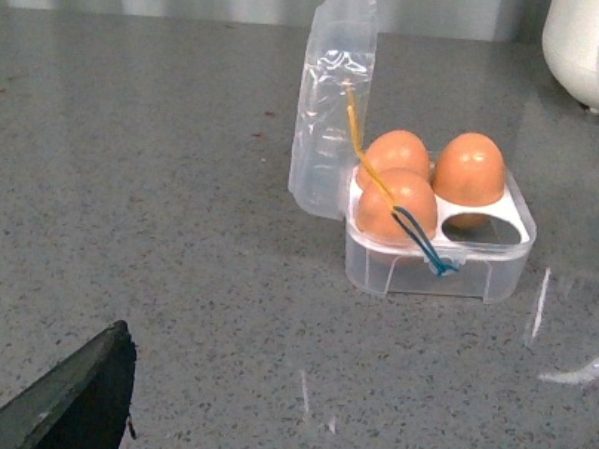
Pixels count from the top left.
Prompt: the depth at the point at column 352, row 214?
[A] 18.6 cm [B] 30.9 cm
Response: B

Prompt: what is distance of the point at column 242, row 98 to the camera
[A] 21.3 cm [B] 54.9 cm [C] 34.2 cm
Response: B

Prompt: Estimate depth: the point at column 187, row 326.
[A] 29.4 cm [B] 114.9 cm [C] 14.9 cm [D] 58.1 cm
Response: A

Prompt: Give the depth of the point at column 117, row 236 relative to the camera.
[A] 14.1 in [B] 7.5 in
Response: A

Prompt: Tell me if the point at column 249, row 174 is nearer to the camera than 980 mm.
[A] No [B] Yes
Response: B

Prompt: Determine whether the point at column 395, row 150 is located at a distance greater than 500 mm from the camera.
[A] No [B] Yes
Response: A

